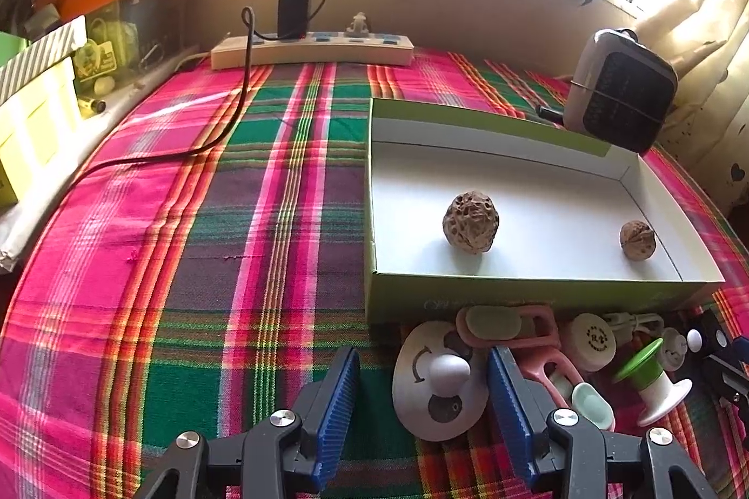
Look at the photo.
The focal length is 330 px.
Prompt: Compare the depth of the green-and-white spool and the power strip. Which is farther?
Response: power strip

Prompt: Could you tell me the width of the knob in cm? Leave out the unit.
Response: 1.4

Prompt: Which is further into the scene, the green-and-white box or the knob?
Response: green-and-white box

